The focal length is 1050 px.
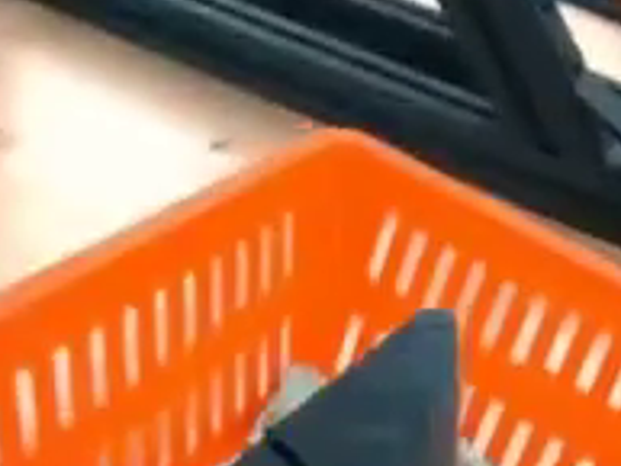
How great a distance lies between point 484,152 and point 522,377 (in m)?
0.120

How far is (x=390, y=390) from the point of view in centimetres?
8.5

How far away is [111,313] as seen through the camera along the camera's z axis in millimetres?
171

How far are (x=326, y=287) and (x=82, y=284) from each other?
6.4 cm

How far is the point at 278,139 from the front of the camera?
0.318 metres

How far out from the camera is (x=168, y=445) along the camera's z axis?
19.4 cm

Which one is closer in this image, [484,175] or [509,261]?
[509,261]

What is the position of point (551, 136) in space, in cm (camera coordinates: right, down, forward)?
(7.1, -2.8, 29.7)

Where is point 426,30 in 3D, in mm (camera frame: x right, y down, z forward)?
(40, -69, 350)

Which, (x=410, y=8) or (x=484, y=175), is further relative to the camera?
(x=410, y=8)

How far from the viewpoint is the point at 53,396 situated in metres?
0.166

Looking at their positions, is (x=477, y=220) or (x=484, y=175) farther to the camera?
(x=484, y=175)

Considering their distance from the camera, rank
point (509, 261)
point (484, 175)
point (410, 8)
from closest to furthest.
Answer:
1. point (509, 261)
2. point (484, 175)
3. point (410, 8)

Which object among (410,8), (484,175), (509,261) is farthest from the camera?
(410,8)

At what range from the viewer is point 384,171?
20.7 centimetres

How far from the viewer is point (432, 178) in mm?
205

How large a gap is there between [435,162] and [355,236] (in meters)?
0.112

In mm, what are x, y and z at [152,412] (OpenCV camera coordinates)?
(-26, 31, 187)

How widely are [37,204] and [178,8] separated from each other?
9.8cm

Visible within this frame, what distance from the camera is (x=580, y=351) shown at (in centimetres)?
19.5

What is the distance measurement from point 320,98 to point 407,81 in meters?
0.028

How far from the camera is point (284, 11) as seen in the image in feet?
1.207
